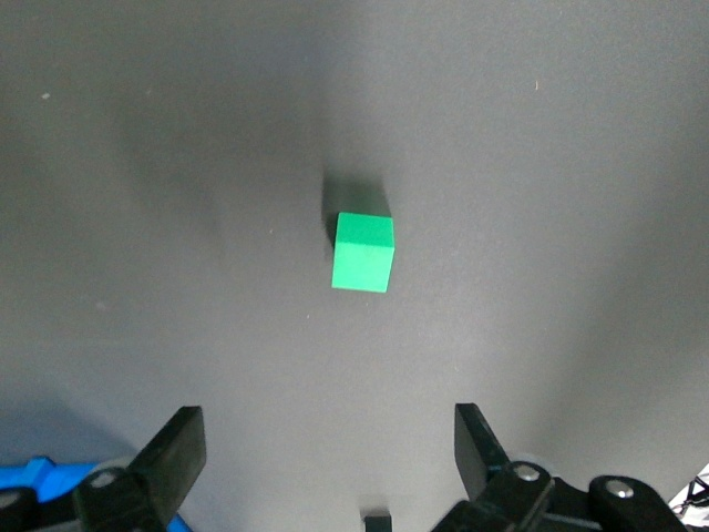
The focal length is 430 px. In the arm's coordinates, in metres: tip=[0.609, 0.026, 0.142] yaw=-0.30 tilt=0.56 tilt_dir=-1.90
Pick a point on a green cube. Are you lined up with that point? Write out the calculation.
Green cube: at (362, 237)
Where the gripper would land: (342, 257)
Error right in the picture ≈ 0.013 m
Error up in the picture ≈ 0.010 m
Picture right, in the arm's axes = (cos(yaw), sin(yaw)) = (cos(-0.30), sin(-0.30)) = (0.955, -0.296)
Picture up, in the arm's axes = (-sin(yaw), cos(yaw)) = (0.296, 0.955)
Move = error right × picture right + error up × picture up = 0.013 × (0.955, -0.296) + 0.010 × (0.296, 0.955) = (0.015, 0.006) m
New position = tip + move = (0.609, 0.026) + (0.015, 0.006) = (0.624, 0.032) m
Distance to move = √(0.015² + 0.006²) = 0.016 m
Lined up (within 0.02 m)? 0.016 < 0.02, so yes
